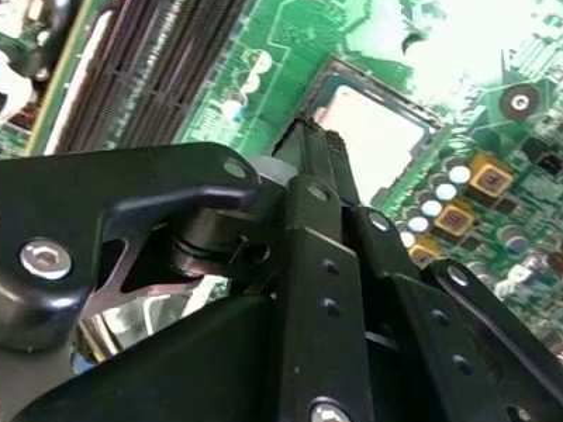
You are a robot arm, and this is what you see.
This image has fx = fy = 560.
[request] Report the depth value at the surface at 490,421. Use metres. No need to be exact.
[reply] Around 0.08 metres
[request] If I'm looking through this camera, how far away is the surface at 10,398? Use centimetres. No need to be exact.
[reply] Around 7 centimetres
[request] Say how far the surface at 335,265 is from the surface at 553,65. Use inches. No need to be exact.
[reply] Around 5 inches
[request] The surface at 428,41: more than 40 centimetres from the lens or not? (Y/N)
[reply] N
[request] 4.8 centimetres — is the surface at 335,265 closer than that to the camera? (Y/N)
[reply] N
